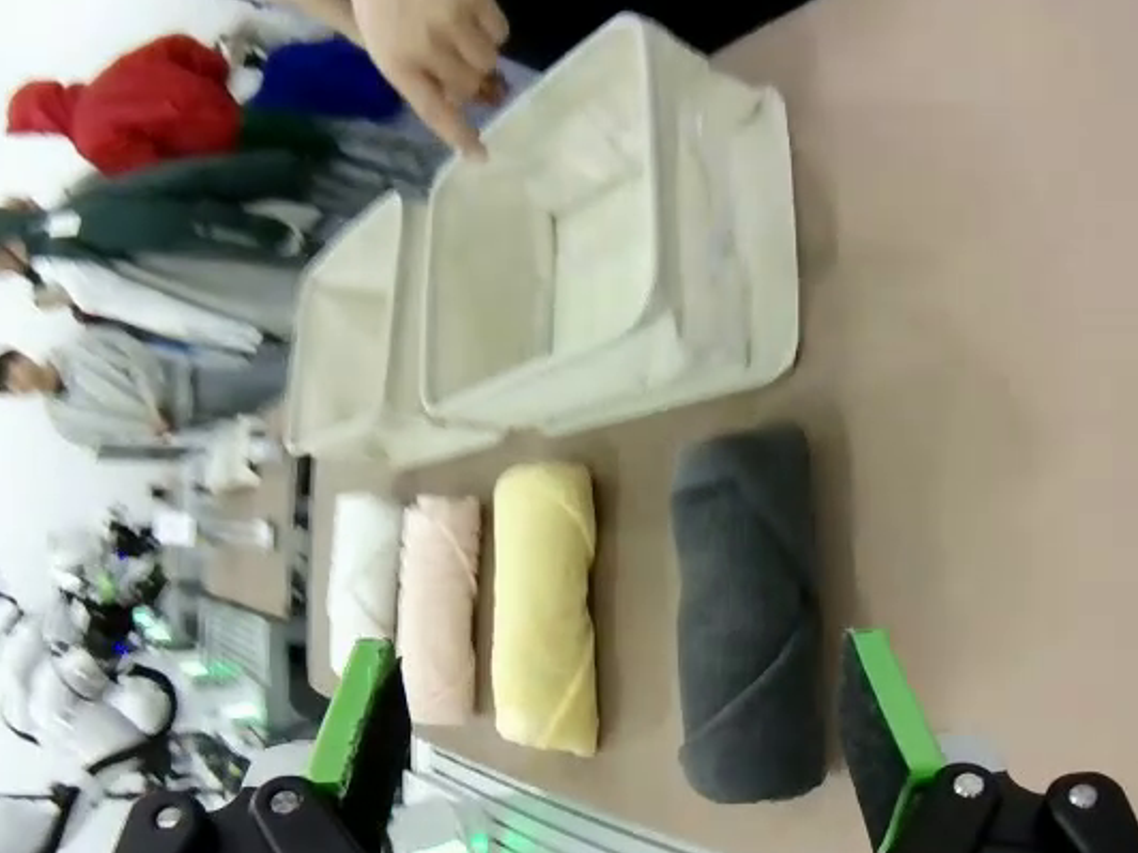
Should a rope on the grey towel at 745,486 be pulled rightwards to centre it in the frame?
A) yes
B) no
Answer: B)
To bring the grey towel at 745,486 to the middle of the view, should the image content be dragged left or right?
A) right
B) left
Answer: B)
